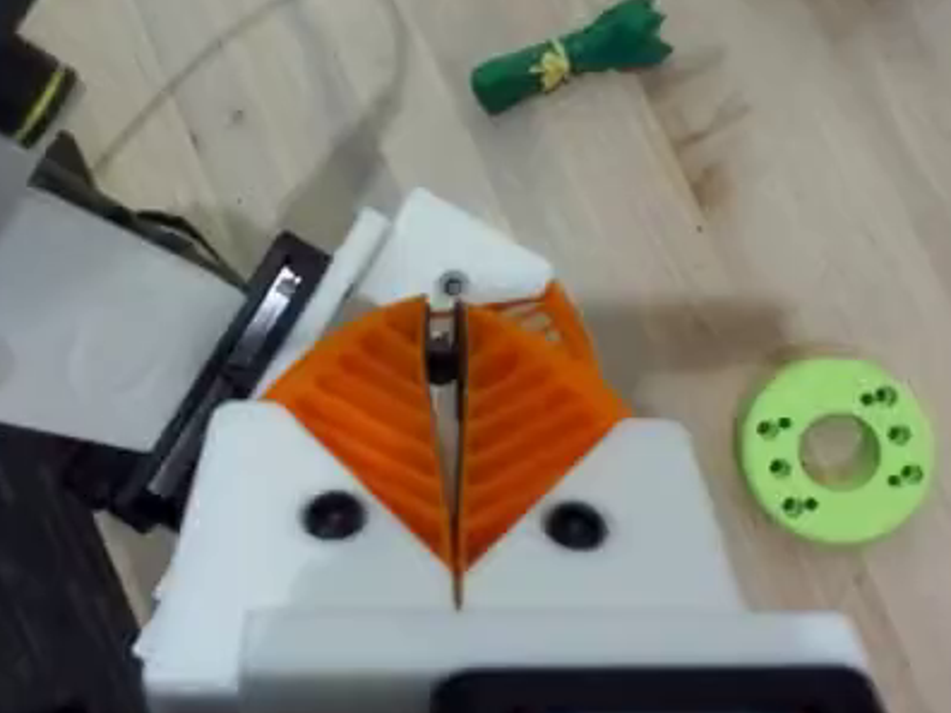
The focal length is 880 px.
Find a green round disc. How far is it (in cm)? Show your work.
Pixel: (848, 512)
Endpoints: (764, 386), (910, 515)
Span in pixels = sqrt((910 - 764)^2 + (515 - 386)^2) = 195 px
Physical span ≈ 8.9 cm
Depth = focal length * physical span / span in pixels = 880 * 8.9 / 195 = 40.2 cm
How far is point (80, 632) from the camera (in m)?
1.30
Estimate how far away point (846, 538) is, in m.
0.41
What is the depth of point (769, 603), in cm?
43.5
